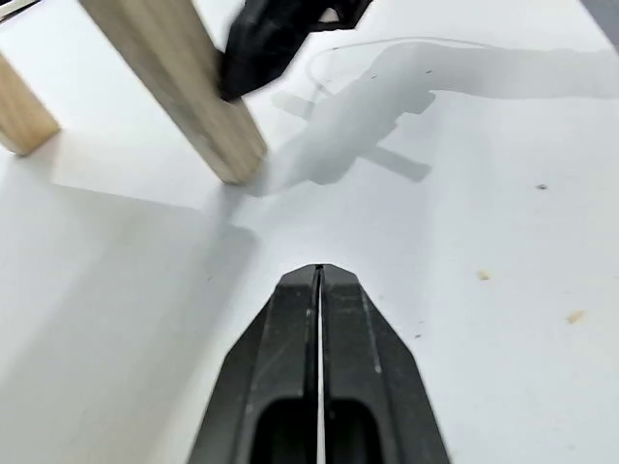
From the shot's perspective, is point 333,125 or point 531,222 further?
point 333,125

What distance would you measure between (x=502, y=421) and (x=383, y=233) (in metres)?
0.083

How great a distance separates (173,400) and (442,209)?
0.142 m

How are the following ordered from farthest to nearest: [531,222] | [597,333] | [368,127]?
[368,127]
[531,222]
[597,333]

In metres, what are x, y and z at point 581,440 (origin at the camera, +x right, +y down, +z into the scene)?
(0.080, 0.057, 0.087)

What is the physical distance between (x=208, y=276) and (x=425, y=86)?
191 mm

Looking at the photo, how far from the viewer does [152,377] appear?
11.2 cm

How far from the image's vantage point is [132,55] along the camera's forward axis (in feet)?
0.376

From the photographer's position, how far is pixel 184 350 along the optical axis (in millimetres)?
117

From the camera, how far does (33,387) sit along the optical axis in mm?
114

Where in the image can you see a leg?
(179, 81)

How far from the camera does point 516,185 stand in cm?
14.8

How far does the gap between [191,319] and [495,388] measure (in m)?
0.117

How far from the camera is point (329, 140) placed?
183mm

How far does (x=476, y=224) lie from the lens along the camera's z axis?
0.138 meters

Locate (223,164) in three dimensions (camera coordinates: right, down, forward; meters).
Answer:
(-0.049, -0.047, 0.157)

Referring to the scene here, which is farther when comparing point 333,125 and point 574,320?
point 333,125

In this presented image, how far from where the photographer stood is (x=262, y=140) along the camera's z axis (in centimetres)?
17.8
